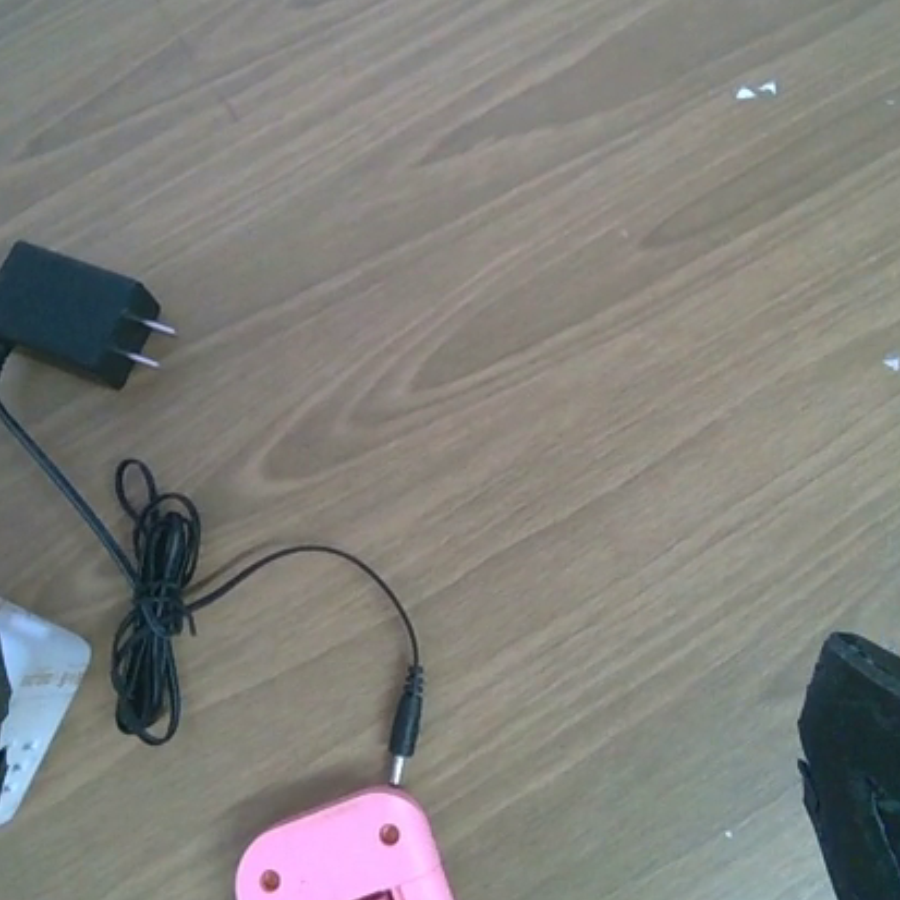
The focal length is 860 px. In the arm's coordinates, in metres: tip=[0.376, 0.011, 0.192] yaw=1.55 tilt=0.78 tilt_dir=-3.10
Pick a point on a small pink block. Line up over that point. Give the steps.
Small pink block: pixel (343, 855)
Spot straight below the gripper: (437, 685)
Gap right in the picture ≈ -0.027 m
Gap up in the picture ≈ -0.045 m
Picture right, in the arm's axes = (cos(yaw), sin(yaw)) = (cos(1.55), sin(1.55)) = (0.021, 1.000)
Picture up, in the arm's axes = (-sin(yaw), cos(yaw)) = (-1.000, 0.021)
Move = gap right × picture right + gap up × picture up = -0.027 × (0.021, 1.000) + (-0.045) × (-1.000, 0.021) = (0.044, -0.028) m
Target = tip + move = (0.376, 0.011) + (0.044, -0.028) = (0.420, -0.017) m
Distance to move = √(0.044² + (-0.028)²) = 0.052 m
Lined up to begin with (within 0.02 m)? 0.052 ≥ 0.02, so no
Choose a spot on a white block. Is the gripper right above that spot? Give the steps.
White block: pixel (27, 667)
Spot straight below the gripper: (437, 685)
Gap right in the picture ≈ -0.110 m
Gap up in the picture ≈ 0.006 m
Picture right, in the arm's axes = (cos(yaw), sin(yaw)) = (cos(1.55), sin(1.55)) = (0.021, 1.000)
Picture up, in the arm's axes = (-sin(yaw), cos(yaw)) = (-1.000, 0.021)
Move = gap right × picture right + gap up × picture up = -0.110 × (0.021, 1.000) + 0.006 × (-1.000, 0.021) = (-0.008, -0.110) m
Target = tip + move = (0.376, 0.011) + (-0.008, -0.110) = (0.368, -0.099) m
Distance to move = √((-0.008)² + (-0.110)²) = 0.110 m
Lined up (within 0.02 m)? 0.110 ≥ 0.02, so no
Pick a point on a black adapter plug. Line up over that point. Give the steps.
Black adapter plug: pixel (66, 319)
Spot straight below the gripper: (437, 685)
Gap right in the picture ≈ -0.119 m
Gap up in the picture ≈ 0.117 m
Picture right, in the arm's axes = (cos(yaw), sin(yaw)) = (cos(1.55), sin(1.55)) = (0.021, 1.000)
Picture up, in the arm's axes = (-sin(yaw), cos(yaw)) = (-1.000, 0.021)
Move = gap right × picture right + gap up × picture up = -0.119 × (0.021, 1.000) + 0.117 × (-1.000, 0.021) = (-0.119, -0.117) m
Target = tip + move = (0.376, 0.011) + (-0.119, -0.117) = (0.257, -0.106) m
Distance to move = √((-0.119)² + (-0.117)²) = 0.167 m
Lined up to begin with (within 0.02 m)? 0.167 ≥ 0.02, so no
